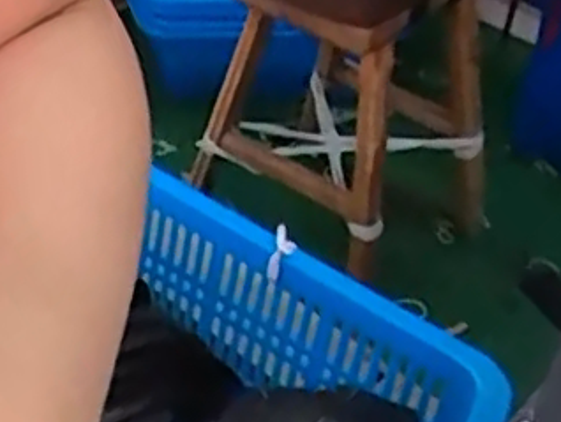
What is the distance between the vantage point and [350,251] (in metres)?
1.38

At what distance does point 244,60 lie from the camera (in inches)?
53.33

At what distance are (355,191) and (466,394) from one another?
21.20 inches

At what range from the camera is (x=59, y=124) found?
0.28 metres

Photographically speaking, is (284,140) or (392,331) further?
(284,140)

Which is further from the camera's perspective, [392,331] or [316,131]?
[316,131]

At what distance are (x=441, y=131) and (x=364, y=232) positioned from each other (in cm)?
29.3

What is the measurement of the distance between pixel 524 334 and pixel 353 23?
0.61 metres

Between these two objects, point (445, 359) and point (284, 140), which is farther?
point (284, 140)

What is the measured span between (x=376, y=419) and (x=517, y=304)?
0.83m

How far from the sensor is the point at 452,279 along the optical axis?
159.9cm

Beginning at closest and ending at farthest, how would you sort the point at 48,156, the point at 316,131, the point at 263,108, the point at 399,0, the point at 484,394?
the point at 48,156, the point at 484,394, the point at 399,0, the point at 316,131, the point at 263,108

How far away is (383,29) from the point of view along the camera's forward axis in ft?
3.81

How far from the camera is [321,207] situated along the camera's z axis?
139.6cm

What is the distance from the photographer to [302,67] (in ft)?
5.57

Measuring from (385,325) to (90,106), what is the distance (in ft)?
1.98

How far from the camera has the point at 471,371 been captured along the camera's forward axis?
828 mm

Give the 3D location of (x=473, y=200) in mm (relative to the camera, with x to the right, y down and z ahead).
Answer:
(310, -17, 1591)

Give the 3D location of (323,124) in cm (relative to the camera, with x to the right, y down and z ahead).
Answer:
(6.7, -13.4, 153.4)

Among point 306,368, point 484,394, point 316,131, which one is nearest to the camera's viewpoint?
point 484,394

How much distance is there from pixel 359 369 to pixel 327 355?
45mm

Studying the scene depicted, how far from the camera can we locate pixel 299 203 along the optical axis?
1.43 m

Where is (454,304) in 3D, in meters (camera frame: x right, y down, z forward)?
(0.279, 0.150, 1.596)
